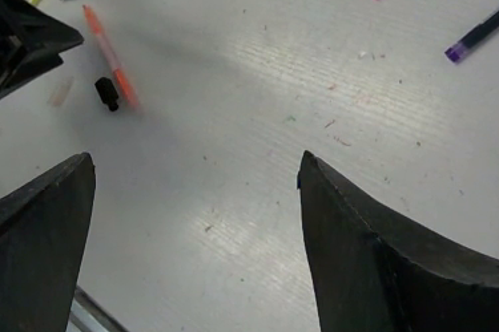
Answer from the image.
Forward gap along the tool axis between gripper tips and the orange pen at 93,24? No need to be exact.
12 in more.
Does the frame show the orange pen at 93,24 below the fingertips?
No.
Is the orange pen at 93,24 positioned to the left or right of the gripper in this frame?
The orange pen at 93,24? left.
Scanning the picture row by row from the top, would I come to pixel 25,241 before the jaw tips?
No.
